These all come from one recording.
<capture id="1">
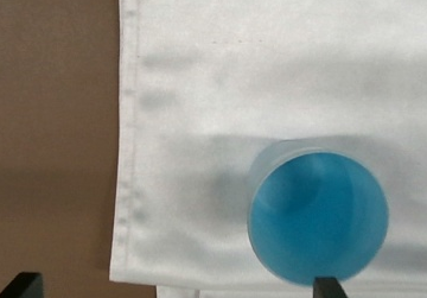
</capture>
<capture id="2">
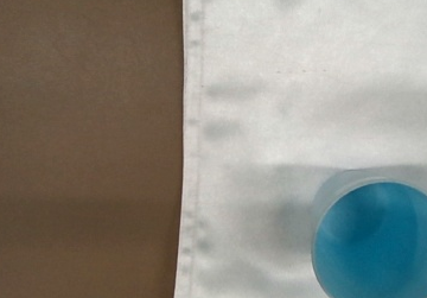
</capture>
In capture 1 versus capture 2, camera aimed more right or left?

Right

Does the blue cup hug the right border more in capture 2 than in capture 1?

Yes

